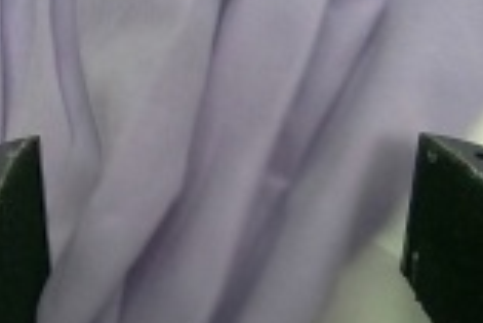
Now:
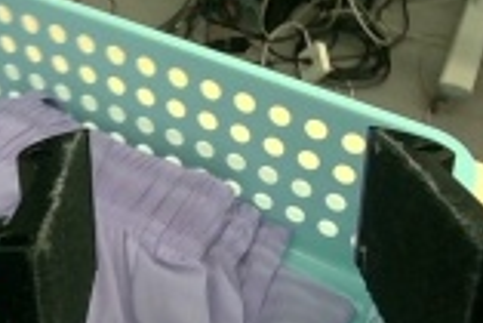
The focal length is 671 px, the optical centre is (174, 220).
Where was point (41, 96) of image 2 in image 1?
out of view
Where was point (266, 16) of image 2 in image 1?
out of view
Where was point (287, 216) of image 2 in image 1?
out of view
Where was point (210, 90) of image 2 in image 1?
out of view
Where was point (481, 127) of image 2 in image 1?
out of view
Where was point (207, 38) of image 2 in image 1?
out of view
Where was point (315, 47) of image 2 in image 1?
out of view
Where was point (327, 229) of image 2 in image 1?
out of view
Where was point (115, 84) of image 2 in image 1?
out of view
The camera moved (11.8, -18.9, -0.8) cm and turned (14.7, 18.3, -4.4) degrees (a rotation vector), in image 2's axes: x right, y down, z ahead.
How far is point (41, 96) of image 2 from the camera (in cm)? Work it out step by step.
Same point in image 1: out of view, so can't triangulate
Depth by eye ~ 31.0 cm
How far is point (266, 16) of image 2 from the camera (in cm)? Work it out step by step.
Same point in image 1: out of view, so can't triangulate
Depth by eye ~ 152.0 cm
